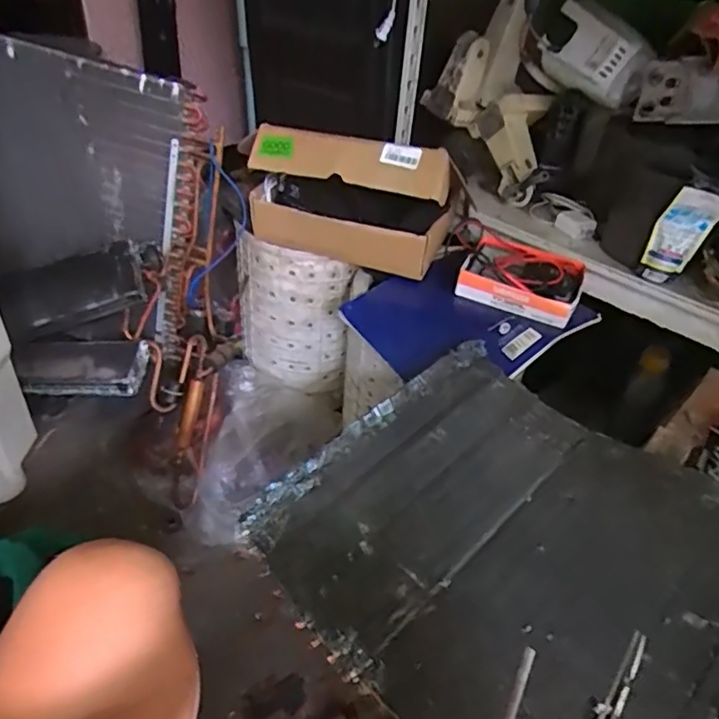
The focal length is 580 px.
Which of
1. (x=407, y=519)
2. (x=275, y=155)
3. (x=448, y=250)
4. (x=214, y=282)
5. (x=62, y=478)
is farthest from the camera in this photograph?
(x=214, y=282)

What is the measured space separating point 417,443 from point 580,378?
64.7cm

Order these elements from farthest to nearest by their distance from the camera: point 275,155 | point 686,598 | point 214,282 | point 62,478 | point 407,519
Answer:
point 214,282
point 62,478
point 275,155
point 407,519
point 686,598

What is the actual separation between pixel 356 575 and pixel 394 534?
5.4 cm

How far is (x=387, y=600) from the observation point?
0.509 metres

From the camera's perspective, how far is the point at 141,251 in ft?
3.032

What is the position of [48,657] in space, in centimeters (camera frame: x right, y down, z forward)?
(-19.2, 18.4, 35.6)

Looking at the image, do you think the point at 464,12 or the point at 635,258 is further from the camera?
the point at 464,12

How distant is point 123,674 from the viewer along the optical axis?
14.49 inches

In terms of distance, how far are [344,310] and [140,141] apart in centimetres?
39.4

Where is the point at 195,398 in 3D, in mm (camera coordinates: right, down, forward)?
(-270, 64, 952)

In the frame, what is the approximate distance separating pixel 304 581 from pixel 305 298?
50.6 cm

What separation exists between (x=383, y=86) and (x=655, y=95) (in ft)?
1.329

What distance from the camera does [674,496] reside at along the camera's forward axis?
1.782 ft

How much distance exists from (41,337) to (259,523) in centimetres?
58.4

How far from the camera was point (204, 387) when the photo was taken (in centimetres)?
94.4

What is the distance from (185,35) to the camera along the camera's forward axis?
3.880 feet

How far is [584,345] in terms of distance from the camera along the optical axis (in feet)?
3.643

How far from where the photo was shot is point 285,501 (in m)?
0.582

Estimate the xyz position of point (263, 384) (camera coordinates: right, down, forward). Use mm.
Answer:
(-166, 44, 993)

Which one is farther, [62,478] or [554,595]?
[62,478]

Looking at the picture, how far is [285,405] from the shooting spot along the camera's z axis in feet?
3.177
